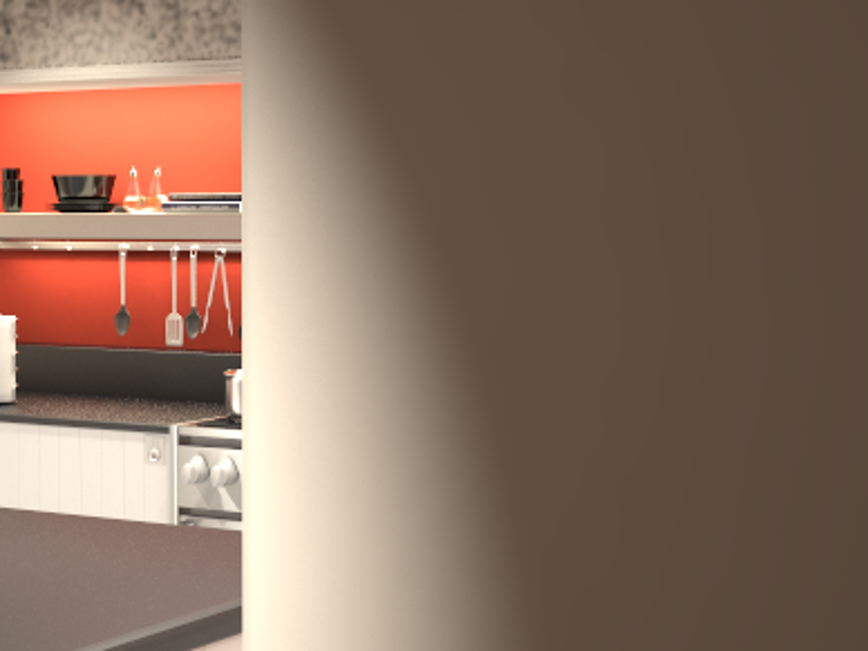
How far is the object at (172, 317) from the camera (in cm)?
697.3
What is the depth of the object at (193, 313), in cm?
687.2
